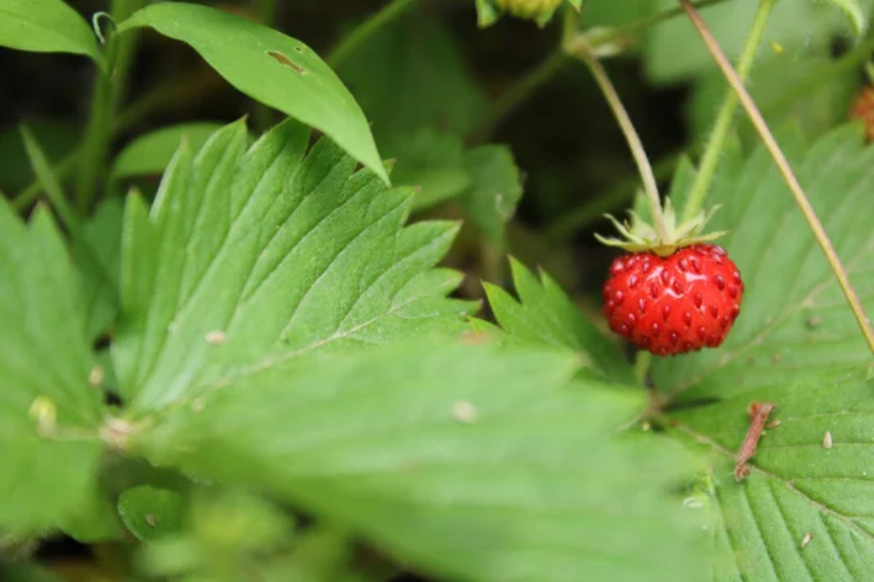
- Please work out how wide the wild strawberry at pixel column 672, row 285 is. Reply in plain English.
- It measures about 0.012 m.
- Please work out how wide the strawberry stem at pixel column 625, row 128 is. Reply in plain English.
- It measures about 0.001 m.
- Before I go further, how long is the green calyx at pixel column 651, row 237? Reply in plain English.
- Somewhere around 0.012 m.
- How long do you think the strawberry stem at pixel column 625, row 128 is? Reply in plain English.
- Estimated 0.021 m.
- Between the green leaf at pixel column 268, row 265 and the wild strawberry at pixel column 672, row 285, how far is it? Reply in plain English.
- About 0.035 m, straight-line.
